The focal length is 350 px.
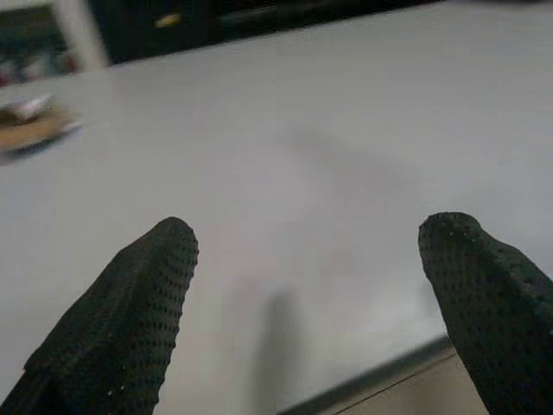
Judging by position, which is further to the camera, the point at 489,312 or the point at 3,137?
the point at 3,137

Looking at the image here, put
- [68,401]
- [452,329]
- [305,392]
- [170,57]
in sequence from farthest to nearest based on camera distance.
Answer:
[170,57]
[305,392]
[452,329]
[68,401]

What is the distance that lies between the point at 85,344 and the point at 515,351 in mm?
74

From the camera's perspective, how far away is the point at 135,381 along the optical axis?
6.3cm

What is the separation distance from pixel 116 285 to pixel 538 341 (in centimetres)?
7.5

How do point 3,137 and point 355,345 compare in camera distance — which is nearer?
point 355,345

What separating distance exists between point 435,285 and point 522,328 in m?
0.033

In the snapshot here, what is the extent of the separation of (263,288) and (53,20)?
1063 mm

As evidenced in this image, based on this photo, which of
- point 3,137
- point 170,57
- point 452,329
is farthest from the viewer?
point 170,57

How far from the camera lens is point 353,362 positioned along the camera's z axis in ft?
0.489

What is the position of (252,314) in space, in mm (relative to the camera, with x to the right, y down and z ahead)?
(-13, 52, 172)

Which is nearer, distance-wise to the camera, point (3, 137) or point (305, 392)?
point (305, 392)

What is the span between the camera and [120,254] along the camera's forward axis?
7.6 cm

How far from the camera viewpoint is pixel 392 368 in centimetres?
14.6

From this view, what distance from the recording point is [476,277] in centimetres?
7.5

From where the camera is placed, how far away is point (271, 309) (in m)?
0.173

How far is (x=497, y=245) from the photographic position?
76mm

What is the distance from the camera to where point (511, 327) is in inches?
2.52

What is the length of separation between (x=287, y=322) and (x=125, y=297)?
116mm

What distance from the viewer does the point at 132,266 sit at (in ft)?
0.230

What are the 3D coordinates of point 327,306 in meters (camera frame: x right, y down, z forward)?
(0.024, 0.048, 0.172)

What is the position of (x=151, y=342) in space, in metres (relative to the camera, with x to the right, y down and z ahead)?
(-0.025, 0.026, 0.068)
